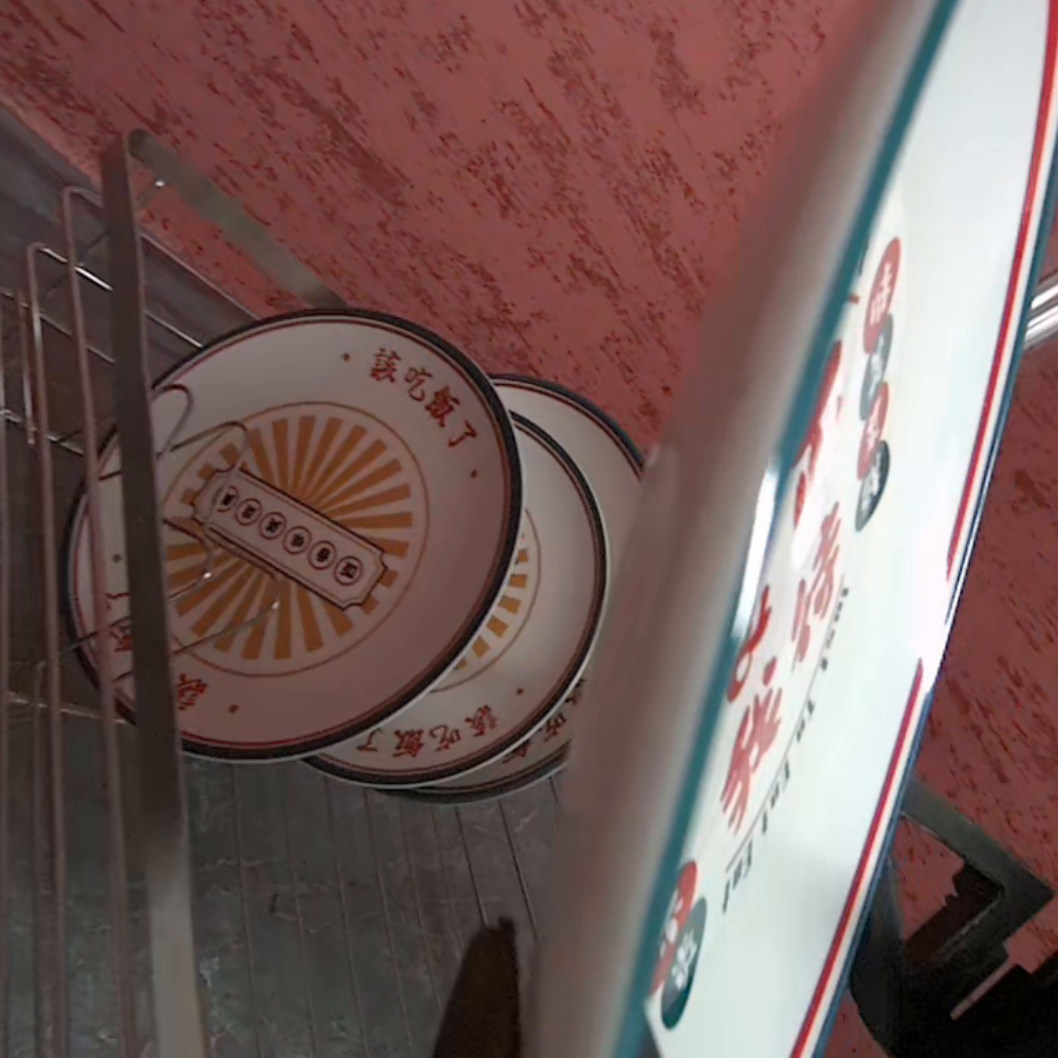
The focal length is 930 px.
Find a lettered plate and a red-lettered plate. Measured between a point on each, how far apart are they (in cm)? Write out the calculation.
Lettered plate: pixel (758, 469), depth ≈ 6.6 cm
Red-lettered plate: pixel (336, 435), depth ≈ 38.8 cm
Difference in the image plane ≈ 10.1 cm
Depth difference = 38.8 − 6.6 = 32.2 cm
Total distance = √(difference in the image plane² + depth difference²) = √(10.1² + 32.2²) = 33.7 cm
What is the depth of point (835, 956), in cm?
20.4
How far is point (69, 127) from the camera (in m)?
0.540
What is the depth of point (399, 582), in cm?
35.2
